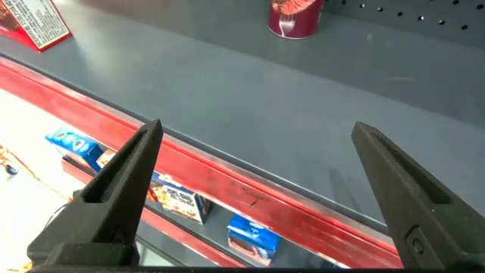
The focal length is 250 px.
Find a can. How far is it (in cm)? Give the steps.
Position in the image: (295, 14)
Opposite edges: (269, 19), (318, 19)
Size in pixels = 318 - 269 = 49 px
Actual size ≈ 6.8 cm
Distance = focal length * actual size / size in pixels = 250 * 6.8 / 49 = 34.7 cm
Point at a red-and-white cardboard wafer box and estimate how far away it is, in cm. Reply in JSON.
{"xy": [32, 23], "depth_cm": 30.5}
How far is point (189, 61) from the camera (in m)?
0.32
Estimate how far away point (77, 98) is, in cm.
28.2
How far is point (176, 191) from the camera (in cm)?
45.2
